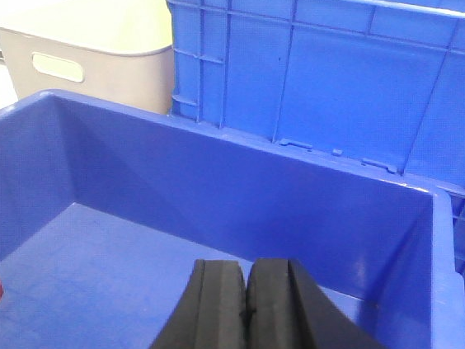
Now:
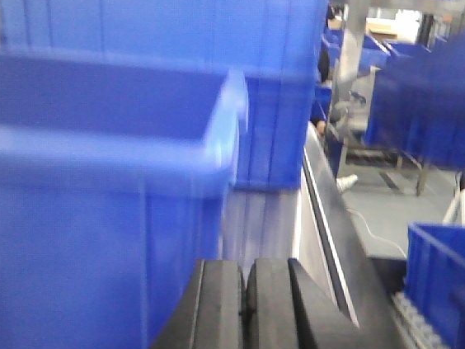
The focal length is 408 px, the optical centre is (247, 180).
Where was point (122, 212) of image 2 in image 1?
out of view
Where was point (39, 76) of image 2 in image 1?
[206, 152]
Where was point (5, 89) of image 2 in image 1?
[172, 156]
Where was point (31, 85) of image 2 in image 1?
[198, 158]
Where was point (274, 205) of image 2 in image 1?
hidden
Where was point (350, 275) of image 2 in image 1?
out of view
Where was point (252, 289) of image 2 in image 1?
on the gripper
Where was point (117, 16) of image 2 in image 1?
[301, 99]
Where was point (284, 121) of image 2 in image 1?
out of view
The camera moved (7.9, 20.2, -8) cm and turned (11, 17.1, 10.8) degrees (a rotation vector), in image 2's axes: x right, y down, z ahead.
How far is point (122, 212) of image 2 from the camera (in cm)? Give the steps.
Match in image 1: out of view, so can't triangulate
Depth by eye ~ 20.0 cm
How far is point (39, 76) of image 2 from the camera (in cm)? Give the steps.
Match in image 1: (206, 152)
Lens distortion: small
With the camera's turn undone = (206, 152) rotated by (-11, -17.1, -10.8) degrees = (77, 253)
Shift in y = 253 - 76 = 177 px
Pixels from centre = 253 - 180 = 73 px
Depth = (focal length * move down - pixels from centre * move ahead) / shift = (408 * 20.2 - 73 * (-8)) / 177 = (8241.6 - (-584)) / 177 = 8825.6 / 177 = 49.9 cm
